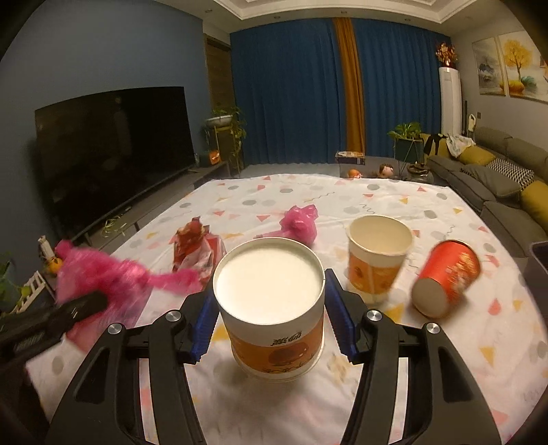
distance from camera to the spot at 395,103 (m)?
2.357 m.

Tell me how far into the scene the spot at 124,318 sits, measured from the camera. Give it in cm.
12.0 cm.

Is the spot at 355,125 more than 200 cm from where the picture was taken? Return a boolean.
True

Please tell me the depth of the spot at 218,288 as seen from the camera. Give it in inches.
3.7 in.

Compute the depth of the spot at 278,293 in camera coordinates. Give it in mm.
92 mm.

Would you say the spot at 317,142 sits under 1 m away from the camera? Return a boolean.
False

